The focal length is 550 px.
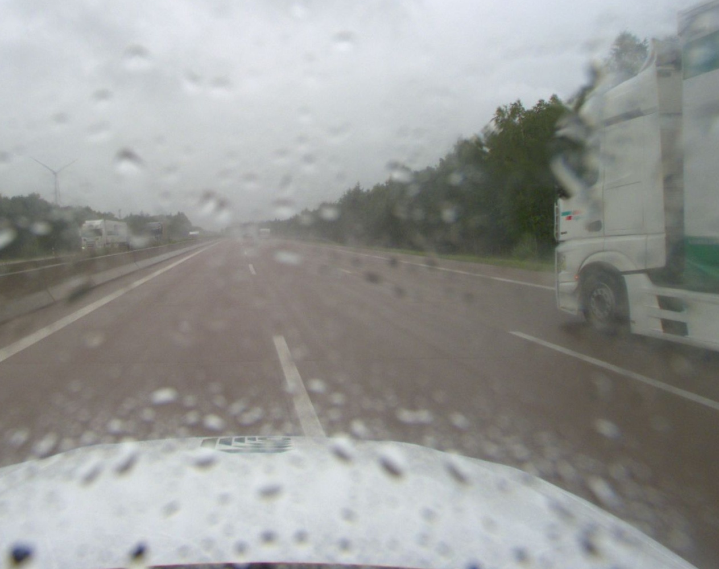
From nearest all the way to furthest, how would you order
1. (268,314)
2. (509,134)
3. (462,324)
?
1. (462,324)
2. (268,314)
3. (509,134)

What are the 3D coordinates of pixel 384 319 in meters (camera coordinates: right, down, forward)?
(0.31, 0.58, 9.98)

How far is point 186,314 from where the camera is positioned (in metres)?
9.87

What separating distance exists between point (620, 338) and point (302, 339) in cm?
423

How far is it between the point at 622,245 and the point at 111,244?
1753 cm

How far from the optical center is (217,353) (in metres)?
6.76

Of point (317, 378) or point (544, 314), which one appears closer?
point (317, 378)

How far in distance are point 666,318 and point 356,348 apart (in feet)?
12.2

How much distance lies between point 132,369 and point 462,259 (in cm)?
2381

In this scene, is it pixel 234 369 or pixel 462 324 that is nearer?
pixel 234 369

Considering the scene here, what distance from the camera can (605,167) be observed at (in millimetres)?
8213

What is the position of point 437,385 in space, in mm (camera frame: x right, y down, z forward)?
(659, 929, 5673)

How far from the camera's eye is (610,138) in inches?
337

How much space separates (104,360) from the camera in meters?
6.17

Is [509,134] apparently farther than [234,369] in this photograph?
Yes

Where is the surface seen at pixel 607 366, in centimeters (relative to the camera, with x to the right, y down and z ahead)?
(257, 84, 691)

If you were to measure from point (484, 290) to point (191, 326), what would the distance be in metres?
8.07

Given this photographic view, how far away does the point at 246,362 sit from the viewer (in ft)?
21.5

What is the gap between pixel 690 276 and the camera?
24.1 ft

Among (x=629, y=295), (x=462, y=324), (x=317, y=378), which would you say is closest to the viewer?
(x=317, y=378)

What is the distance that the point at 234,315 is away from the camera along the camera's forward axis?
9.78 meters

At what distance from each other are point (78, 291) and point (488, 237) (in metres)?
52.3

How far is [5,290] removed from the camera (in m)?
9.01
